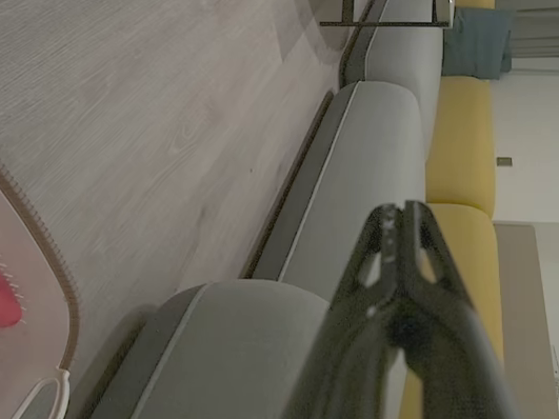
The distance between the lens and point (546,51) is 153.8 inches.
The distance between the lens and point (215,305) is 32.6 inches.
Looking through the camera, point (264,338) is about 30.3 inches away.
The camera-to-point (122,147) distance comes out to 33.6 inches.
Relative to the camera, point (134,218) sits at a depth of 35.3 inches.
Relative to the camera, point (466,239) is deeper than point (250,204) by 28.3 inches.
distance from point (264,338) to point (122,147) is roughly 14.2 inches
